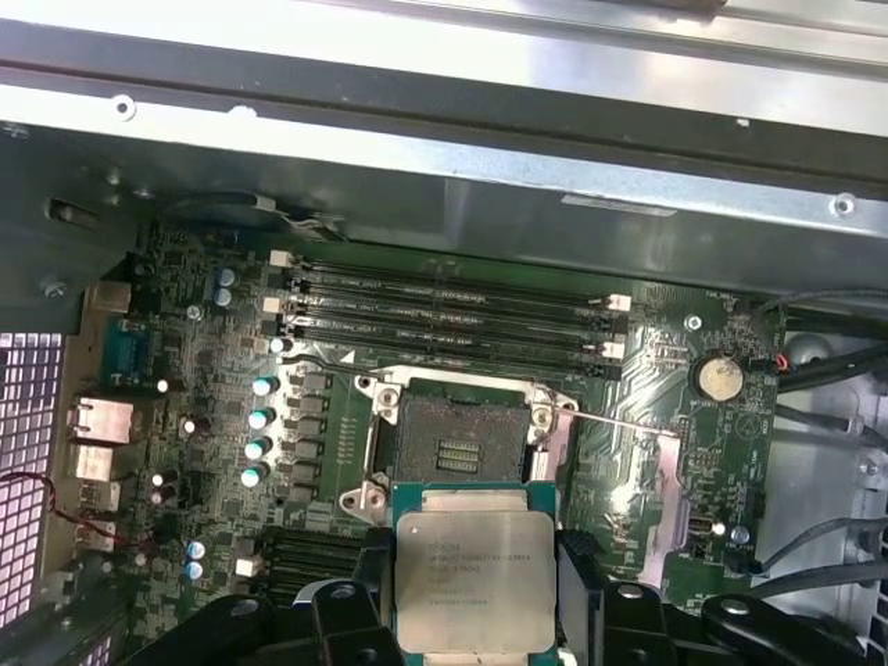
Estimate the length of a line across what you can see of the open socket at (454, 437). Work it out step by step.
Physical span ≈ 6.9 cm
Edge pixels: (395, 436), (547, 440)
Apparent span = √((547 - 395)² + (440 - 436)²) = 152 px
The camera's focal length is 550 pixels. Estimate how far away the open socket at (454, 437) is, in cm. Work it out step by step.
Distance from the camera = focal length · physical span / apparent span = 550 · 6.9 / 152 = 25.0 cm
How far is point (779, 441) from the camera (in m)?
0.27
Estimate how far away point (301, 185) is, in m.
0.18
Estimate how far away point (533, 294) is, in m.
0.25
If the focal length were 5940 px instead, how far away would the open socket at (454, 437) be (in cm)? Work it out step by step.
Distance from the camera = focal length · physical span / apparent span = 5940 · 6.9 / 152 = 269.6 cm
